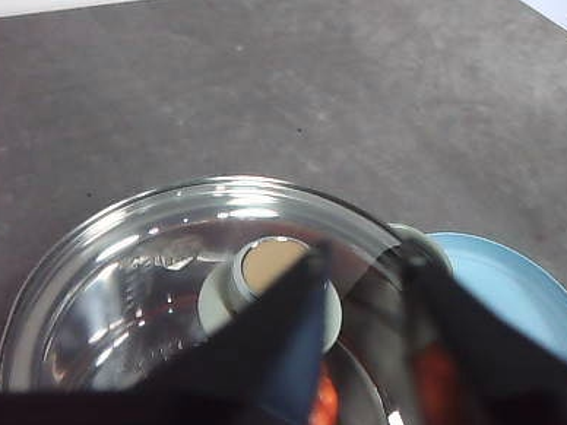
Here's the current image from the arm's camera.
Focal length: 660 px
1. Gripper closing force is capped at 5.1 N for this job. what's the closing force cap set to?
5.1 N
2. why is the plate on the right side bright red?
It's not red, it's light blue
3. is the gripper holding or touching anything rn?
Can't tell, fingers are over the lid's knob
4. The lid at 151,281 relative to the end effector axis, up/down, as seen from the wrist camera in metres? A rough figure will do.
0.16 down
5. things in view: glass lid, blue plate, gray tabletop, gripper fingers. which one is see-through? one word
Lid
